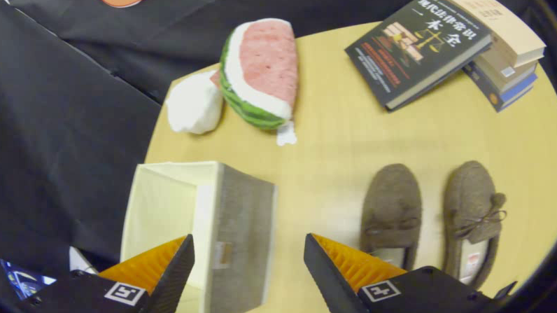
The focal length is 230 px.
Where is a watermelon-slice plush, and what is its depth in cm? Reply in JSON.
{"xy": [256, 78], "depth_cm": 38.3}
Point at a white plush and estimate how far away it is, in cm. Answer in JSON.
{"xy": [194, 99], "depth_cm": 48.0}
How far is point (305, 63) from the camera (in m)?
0.516
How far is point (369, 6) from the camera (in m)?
0.480
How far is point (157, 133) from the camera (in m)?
0.684
